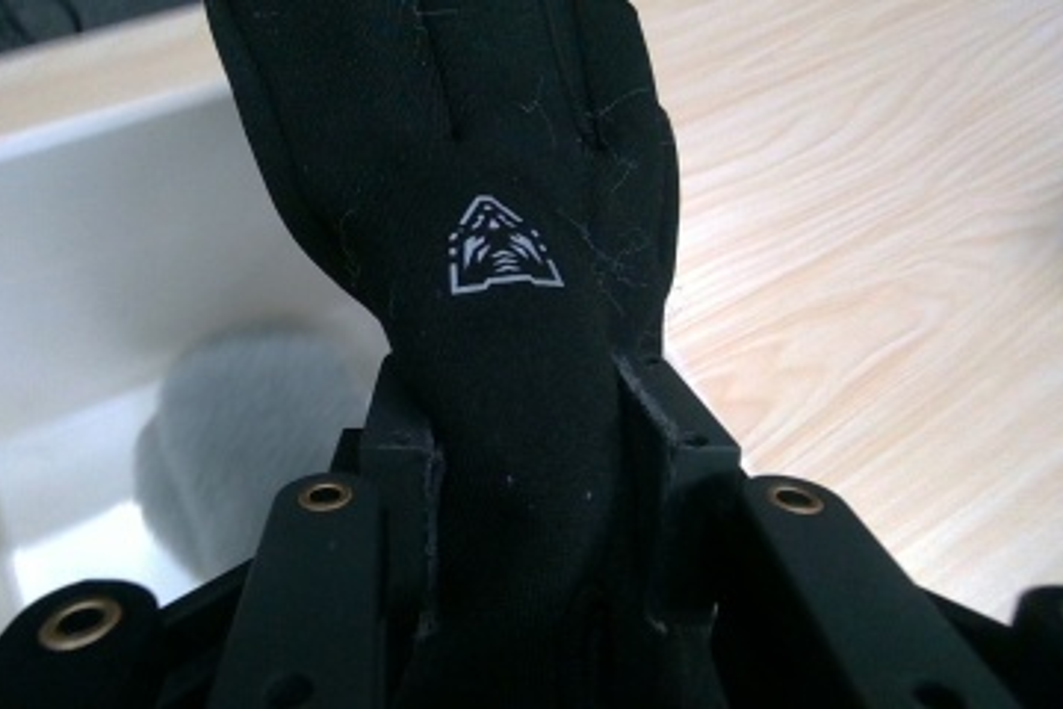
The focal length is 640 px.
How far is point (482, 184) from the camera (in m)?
0.095
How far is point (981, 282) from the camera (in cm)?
37.1
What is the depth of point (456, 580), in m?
0.084
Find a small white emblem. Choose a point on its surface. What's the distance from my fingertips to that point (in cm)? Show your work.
Where the fingertips would meet: pixel (518, 397), depth ≈ 11.4 cm
Small white emblem: pixel (509, 249), depth ≈ 8.9 cm
Ahead = object depth - fingertip depth = 8.9 - 11.4 = -2.5 cm
Right of the fingertips ≈ -0.3 cm
Down from the fingertips ≈ -2.2 cm
Total distance = sqrt(ahead^2 + right^2 + down^2) = sqrt((-2.5)^2 + (-0.3)^2 + (-2.2)^2) = 3.3 cm
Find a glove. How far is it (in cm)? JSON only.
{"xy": [509, 400], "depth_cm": 8.3}
